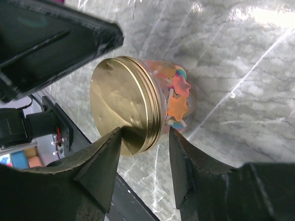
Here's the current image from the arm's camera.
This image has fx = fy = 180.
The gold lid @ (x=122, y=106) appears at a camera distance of 14 cm.
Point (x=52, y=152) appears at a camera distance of 60 cm.
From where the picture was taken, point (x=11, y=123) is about 39 cm away.
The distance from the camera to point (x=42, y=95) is 55 cm.
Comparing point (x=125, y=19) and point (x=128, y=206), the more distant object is point (x=128, y=206).
